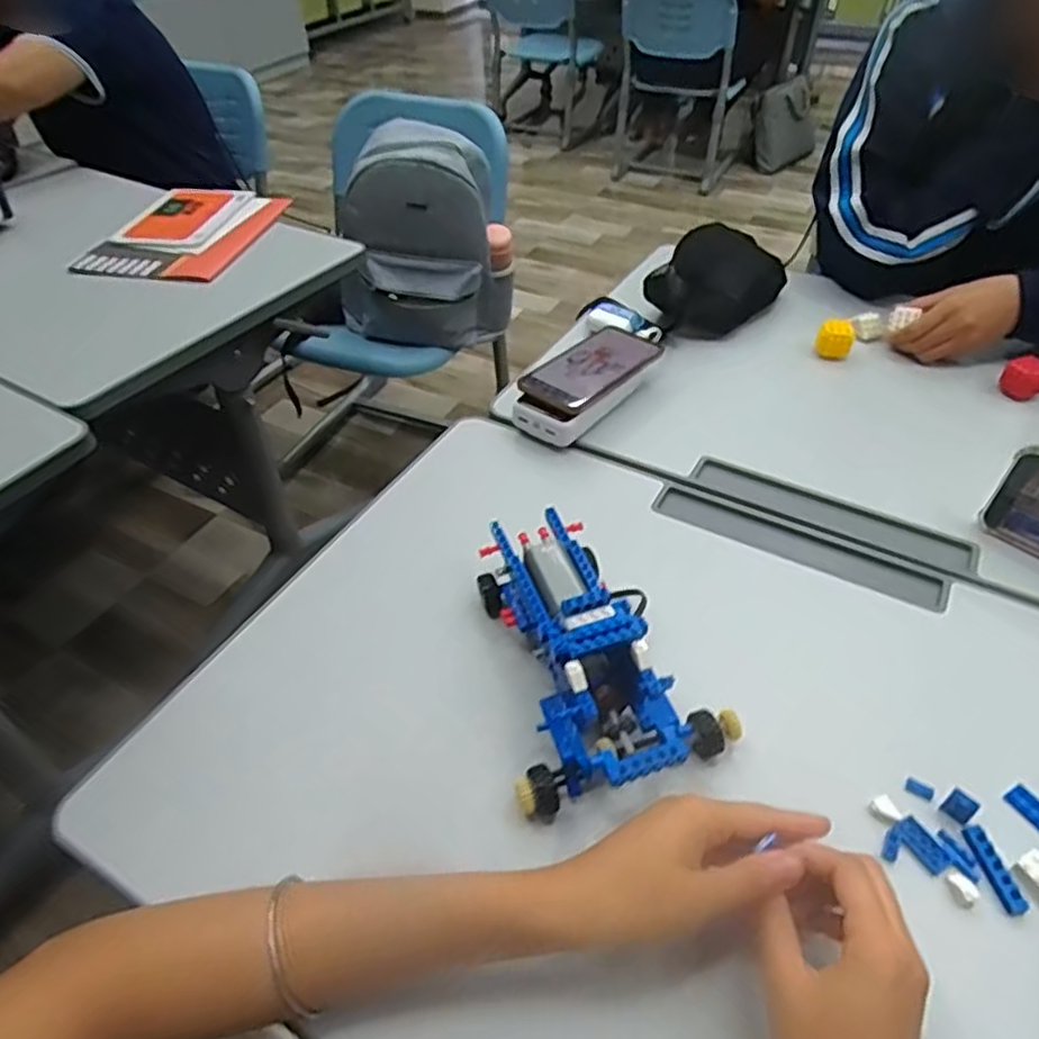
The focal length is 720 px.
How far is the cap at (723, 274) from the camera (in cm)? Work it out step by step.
Opposite edges: (756, 241), (666, 331)
Actual size ≈ 15.8 cm
Size in the image = √((756 − 666)² + (331 − 241)²) = 127 px
Distance from the camera = focal length × actual size ÷ size in the image = 720 × 15.8 ÷ 127 = 89.6 cm
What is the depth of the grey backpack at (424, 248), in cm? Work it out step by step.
Opposite edges: (423, 124), (423, 348)
Actual size ≈ 40.0 cm
Size in the image = 348 − 124 = 224 px
Distance from the camera = focal length × actual size ÷ size in the image = 720 × 40.0 ÷ 224 = 128.6 cm
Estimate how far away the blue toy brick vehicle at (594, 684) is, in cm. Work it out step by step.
Opposite edges: (546, 509), (649, 775)
Actual size ≈ 19.7 cm
Size in the image = √((649 − 546)² + (775 − 509)²) = 285 px
Distance from the camera = focal length × actual size ÷ size in the image = 720 × 19.7 ÷ 285 = 49.8 cm
